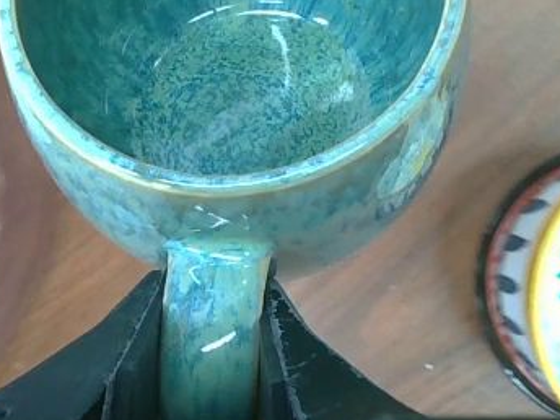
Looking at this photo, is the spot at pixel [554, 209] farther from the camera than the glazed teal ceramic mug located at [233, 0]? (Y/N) Y.
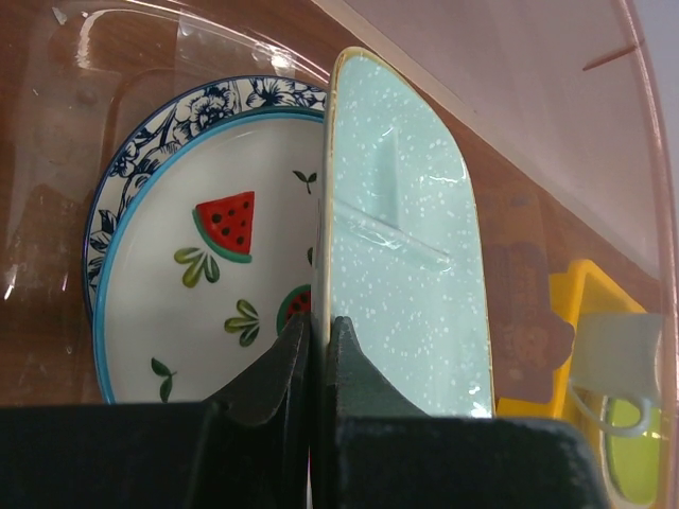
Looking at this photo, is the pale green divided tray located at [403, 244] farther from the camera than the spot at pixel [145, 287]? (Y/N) Y.
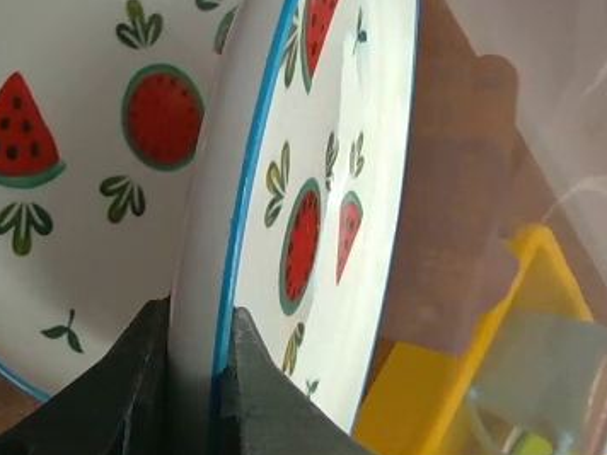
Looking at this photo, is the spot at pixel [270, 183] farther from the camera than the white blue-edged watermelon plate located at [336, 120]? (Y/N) N.
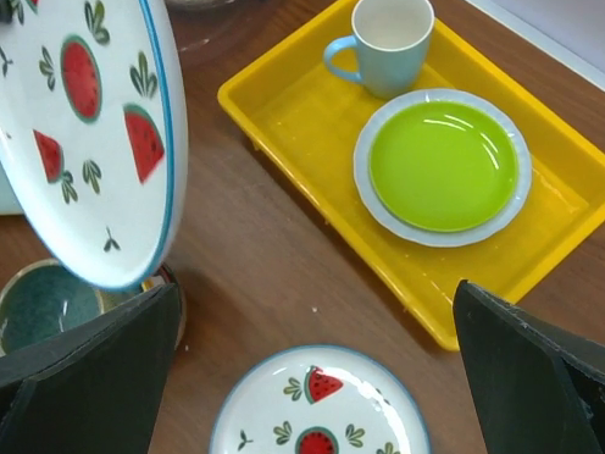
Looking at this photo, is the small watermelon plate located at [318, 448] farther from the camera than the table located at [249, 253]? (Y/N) N.
